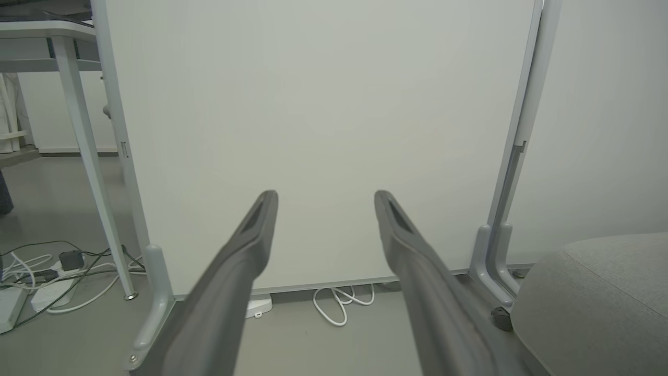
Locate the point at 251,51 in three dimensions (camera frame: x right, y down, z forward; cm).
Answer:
(-17.7, -27.8, 54.3)

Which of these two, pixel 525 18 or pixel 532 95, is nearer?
pixel 525 18

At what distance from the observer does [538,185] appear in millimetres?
766

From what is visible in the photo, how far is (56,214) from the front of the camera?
1.330 metres

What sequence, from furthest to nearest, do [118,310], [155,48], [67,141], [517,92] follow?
[67,141]
[118,310]
[517,92]
[155,48]

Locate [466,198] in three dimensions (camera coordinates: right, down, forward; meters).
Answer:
(0.393, 0.056, 0.742)

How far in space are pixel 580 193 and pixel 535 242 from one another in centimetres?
21.2

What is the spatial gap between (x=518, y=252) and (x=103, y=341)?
127.8cm

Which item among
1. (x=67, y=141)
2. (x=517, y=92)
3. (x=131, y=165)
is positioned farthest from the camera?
(x=67, y=141)

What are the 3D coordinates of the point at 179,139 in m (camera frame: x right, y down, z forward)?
(-0.353, -0.093, 0.577)

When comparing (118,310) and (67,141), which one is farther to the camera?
(67,141)

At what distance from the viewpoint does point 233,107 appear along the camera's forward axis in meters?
0.573

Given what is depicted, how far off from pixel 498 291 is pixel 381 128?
1.988 ft

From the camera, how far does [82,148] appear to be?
667 mm

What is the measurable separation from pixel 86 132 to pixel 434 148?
3.116 feet

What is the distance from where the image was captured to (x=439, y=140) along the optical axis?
67.1 cm

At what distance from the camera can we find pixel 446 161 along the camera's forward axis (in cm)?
69.3

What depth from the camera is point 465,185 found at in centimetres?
72.8

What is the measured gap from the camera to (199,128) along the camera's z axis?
0.575 m

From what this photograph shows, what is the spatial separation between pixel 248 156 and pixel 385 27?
1.430 feet

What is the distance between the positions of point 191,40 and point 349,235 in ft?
1.970

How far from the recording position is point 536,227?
2.690ft

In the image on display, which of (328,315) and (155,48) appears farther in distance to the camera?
(328,315)
